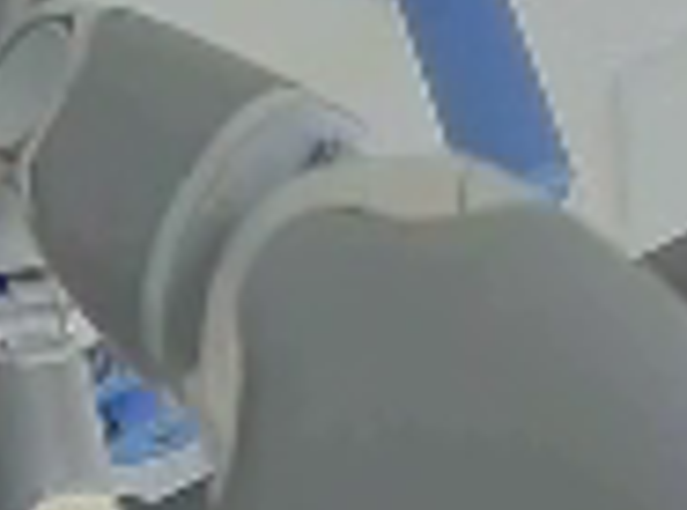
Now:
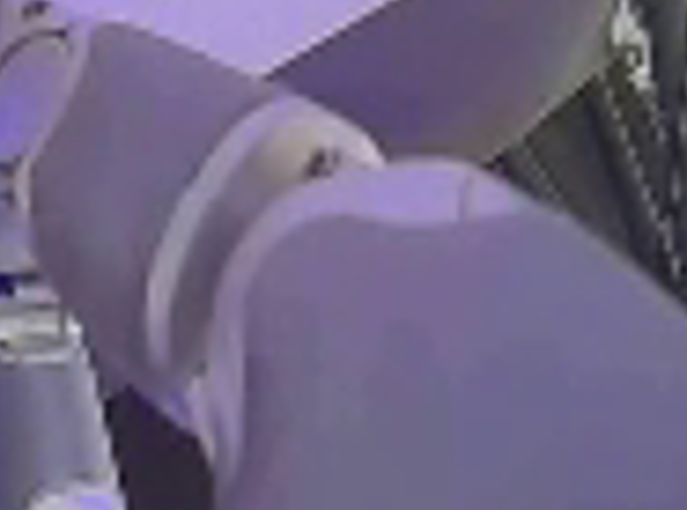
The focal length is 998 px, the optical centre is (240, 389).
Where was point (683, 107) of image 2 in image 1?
out of view
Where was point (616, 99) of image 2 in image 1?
out of view
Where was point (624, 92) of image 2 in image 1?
out of view
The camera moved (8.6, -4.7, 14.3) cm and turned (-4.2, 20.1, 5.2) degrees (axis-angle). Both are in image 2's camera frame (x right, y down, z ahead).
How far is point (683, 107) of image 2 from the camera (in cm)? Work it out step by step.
Same point in image 1: out of view, so can't triangulate
Depth by eye ~ 62.7 cm
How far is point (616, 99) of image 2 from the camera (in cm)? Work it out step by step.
Same point in image 1: out of view, so can't triangulate
Depth by eye ~ 73.2 cm
